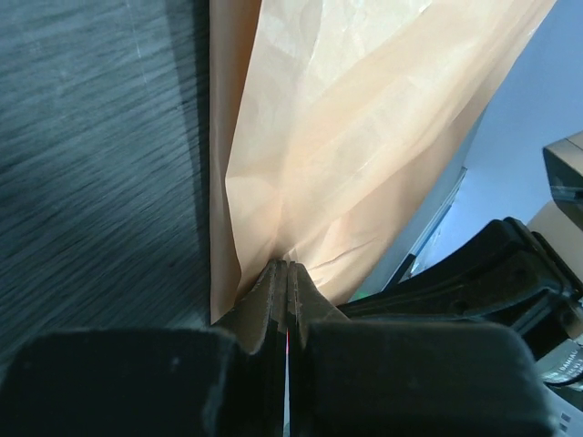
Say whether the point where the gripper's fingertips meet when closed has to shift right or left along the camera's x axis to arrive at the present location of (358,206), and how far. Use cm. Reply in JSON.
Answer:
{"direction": "right", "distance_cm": 3.8}

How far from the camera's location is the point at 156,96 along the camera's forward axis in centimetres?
7.3

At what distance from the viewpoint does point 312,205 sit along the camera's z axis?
0.443 feet

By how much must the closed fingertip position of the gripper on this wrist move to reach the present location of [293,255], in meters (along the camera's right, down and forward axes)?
(0.004, -0.004, -0.005)

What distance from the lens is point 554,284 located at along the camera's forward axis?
16.5cm

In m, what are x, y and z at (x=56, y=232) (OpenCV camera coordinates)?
(-0.045, 0.002, 0.068)

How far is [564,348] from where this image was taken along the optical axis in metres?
0.174

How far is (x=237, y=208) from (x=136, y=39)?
0.051 metres

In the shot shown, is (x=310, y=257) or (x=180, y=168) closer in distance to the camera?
(x=180, y=168)

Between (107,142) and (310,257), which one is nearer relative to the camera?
(107,142)

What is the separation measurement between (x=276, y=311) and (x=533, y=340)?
16.1 cm

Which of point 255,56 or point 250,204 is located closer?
point 255,56

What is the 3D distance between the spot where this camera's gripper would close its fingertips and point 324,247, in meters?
0.028

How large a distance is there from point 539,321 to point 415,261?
36.7 centimetres

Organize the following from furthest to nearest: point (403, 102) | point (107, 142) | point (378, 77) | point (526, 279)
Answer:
point (526, 279)
point (403, 102)
point (378, 77)
point (107, 142)

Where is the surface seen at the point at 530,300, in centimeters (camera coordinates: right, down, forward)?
(11.5, 3.9, 17.1)

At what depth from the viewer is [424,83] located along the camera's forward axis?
0.504ft

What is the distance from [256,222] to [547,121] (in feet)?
1.781

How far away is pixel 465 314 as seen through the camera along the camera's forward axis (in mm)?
183

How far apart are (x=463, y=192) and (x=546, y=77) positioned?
9.12 inches

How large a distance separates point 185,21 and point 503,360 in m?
0.076

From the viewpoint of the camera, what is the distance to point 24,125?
56mm

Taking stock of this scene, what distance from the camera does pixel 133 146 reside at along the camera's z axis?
73 millimetres

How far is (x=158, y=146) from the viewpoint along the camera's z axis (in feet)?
0.258

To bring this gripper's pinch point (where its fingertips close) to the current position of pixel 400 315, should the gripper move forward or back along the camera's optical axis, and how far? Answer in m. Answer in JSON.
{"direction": "forward", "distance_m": 0.051}

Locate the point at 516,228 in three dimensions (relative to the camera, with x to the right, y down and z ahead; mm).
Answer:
(122, 4, 194)

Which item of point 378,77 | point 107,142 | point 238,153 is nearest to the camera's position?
point 107,142
